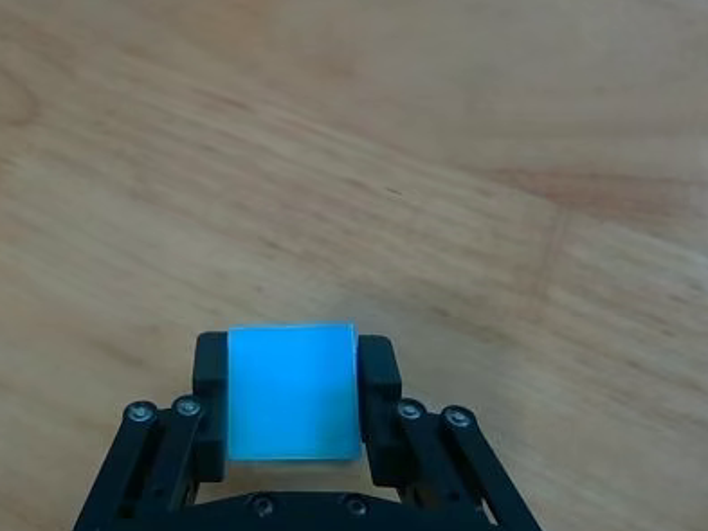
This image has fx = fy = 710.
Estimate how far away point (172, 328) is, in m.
0.206
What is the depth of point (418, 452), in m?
0.133
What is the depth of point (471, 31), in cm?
22.7
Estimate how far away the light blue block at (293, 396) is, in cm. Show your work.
Physical span ≈ 2.9 cm
Edge pixels: (293, 326), (293, 459)
Apparent span = 459 - 326 = 133 px
Distance = focal length × physical span / apparent span = 710 × 2.9 / 133 = 15.5 cm
